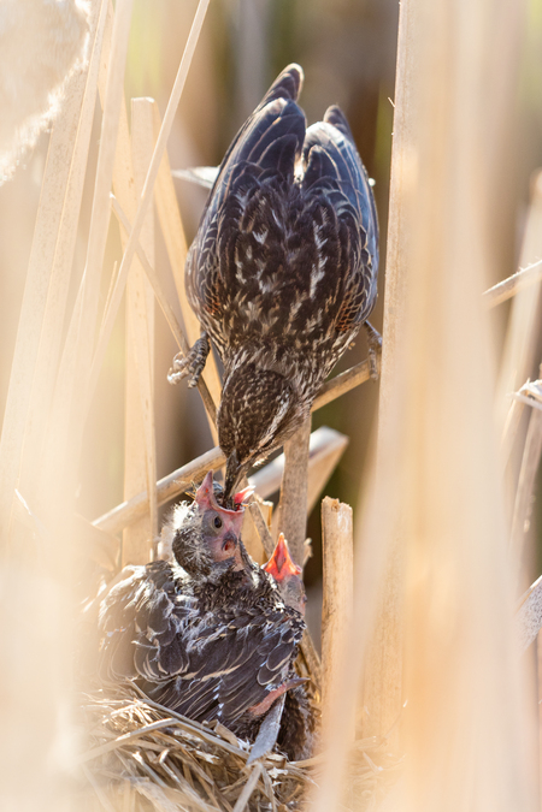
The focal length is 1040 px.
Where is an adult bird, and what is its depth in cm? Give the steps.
Location: (281, 271)
Endpoints: (227, 498), (299, 69)
Apparent size = sqrt((299 - 227)^2 + (498 - 69)^2) = 435 px
Real size: about 16.9 cm
Distance from the camera = focal length * real size / apparent size = 1040 * 16.9 / 435 = 40.4 cm
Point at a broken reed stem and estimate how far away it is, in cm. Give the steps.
Location: (180, 259)
Endpoints: (153, 102), (216, 439)
Apparent size = sqrt((216 - 153)^2 + (439 - 102)^2) = 343 px
Real size: about 13.1 cm
Distance from the camera = focal length * real size / apparent size = 1040 * 13.1 / 343 = 39.7 cm
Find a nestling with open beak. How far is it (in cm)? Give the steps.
Location: (205, 628)
Endpoints: (174, 520), (248, 739)
Apparent size = sqrt((248 - 174)^2 + (739 - 520)^2) = 231 px
Real size: about 7.9 cm
Distance from the camera = focal length * real size / apparent size = 1040 * 7.9 / 231 = 35.6 cm
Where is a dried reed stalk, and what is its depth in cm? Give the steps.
Location: (141, 359)
Endpoints: (141, 99), (141, 561)
Apparent size = 561 - 99 = 462 px
Real size: about 16.8 cm
Distance from the camera = focal length * real size / apparent size = 1040 * 16.8 / 462 = 37.8 cm
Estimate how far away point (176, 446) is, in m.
0.472
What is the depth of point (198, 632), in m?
0.357
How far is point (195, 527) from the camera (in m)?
0.376
